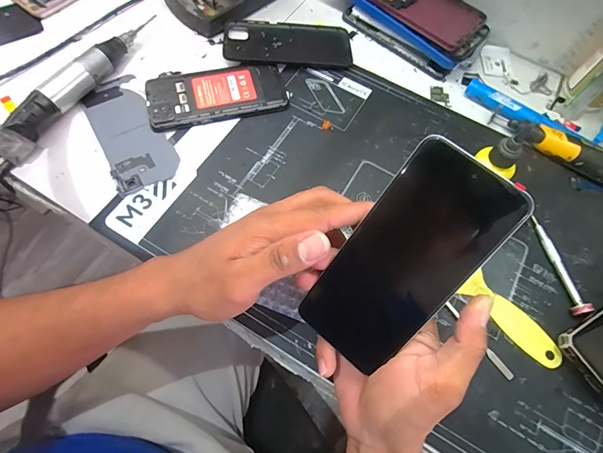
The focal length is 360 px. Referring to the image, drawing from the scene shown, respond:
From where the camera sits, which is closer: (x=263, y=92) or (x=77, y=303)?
(x=77, y=303)

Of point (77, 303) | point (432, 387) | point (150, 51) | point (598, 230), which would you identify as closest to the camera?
point (432, 387)

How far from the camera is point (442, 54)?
43.3 cm

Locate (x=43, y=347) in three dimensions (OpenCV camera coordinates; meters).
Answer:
(-0.192, 0.090, 0.269)

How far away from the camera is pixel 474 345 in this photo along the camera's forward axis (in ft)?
0.728

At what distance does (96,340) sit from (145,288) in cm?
6.5

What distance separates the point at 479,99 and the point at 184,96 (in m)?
0.351

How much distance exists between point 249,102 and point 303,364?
0.939 ft

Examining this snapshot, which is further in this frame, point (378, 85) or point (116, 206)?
point (378, 85)

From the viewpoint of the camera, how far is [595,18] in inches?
16.58

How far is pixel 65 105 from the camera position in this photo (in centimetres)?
39.1

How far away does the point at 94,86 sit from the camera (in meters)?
0.409

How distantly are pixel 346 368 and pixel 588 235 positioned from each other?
0.301 m

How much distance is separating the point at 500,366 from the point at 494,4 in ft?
1.406

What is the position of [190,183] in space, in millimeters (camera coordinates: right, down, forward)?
(-116, -45, 376)

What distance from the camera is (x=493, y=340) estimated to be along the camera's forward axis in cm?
33.0

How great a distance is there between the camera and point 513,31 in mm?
469

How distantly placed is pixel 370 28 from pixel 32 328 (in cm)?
49.4

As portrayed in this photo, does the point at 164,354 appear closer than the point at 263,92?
No

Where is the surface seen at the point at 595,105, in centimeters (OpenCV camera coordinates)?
(35.7, -14.6, 43.8)

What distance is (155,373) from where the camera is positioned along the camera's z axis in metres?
0.448

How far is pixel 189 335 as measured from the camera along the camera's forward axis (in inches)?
19.62

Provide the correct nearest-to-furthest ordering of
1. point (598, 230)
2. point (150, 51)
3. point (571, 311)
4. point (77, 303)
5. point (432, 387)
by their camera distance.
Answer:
point (432, 387), point (77, 303), point (571, 311), point (598, 230), point (150, 51)
